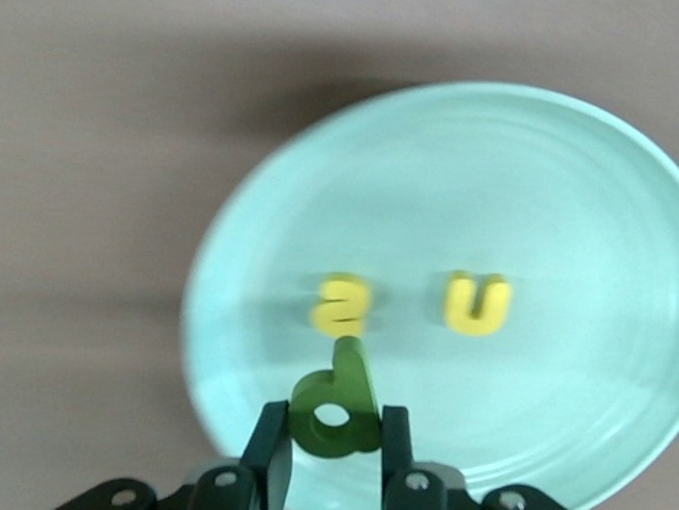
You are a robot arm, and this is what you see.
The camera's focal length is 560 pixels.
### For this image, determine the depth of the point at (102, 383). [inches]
9.7 inches

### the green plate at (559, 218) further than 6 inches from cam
Yes

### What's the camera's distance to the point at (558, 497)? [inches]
9.5 inches

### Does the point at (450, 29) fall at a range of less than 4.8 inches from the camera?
No

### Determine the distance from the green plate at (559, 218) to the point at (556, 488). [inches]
4.8 inches

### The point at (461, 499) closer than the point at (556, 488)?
Yes

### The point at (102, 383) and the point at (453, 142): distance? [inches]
7.0 inches

